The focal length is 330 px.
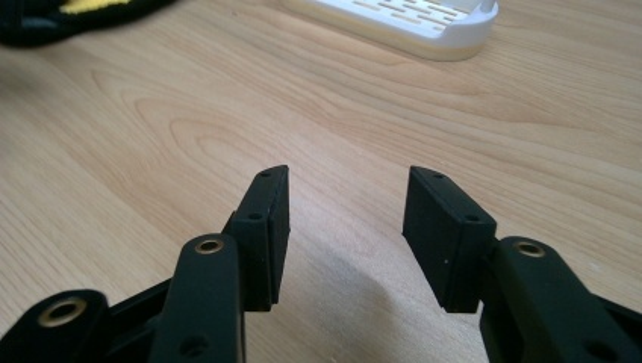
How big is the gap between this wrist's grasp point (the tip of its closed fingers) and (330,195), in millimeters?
35

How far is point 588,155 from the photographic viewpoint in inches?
6.48

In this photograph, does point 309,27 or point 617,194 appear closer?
point 617,194

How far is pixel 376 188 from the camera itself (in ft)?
0.49

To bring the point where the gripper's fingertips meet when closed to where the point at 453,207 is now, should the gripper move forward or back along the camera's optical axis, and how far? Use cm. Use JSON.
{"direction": "back", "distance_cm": 3.6}

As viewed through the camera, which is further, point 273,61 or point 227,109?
point 273,61

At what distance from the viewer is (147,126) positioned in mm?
172

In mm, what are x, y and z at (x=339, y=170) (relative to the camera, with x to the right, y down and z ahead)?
(9, -5, 156)

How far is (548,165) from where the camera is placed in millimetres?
160

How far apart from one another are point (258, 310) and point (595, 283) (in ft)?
0.42

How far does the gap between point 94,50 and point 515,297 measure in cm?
26.6

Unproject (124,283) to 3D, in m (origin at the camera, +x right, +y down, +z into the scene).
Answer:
(-0.072, 0.038, 0.121)

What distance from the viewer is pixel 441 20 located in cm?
22.3

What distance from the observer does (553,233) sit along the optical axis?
137mm

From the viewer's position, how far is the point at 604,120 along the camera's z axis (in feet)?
0.59

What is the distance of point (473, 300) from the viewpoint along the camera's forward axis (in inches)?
3.03

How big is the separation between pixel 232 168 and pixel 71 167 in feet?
0.25

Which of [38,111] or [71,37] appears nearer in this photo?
[38,111]

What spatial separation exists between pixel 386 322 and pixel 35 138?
0.19m

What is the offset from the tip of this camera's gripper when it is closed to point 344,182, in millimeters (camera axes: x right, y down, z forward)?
(2, -6, 39)

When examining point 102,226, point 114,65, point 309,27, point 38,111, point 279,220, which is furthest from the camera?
point 309,27

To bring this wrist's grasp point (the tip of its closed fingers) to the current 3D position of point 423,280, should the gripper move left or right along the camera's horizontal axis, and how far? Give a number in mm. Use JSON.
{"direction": "right", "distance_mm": 30}

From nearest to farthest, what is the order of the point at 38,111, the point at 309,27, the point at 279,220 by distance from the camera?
the point at 279,220, the point at 38,111, the point at 309,27

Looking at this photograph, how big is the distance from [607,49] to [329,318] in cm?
26.7

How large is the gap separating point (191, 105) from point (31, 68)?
4.42 inches

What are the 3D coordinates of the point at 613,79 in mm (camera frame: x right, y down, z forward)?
(185, -64, 206)

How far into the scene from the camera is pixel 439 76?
0.20 m
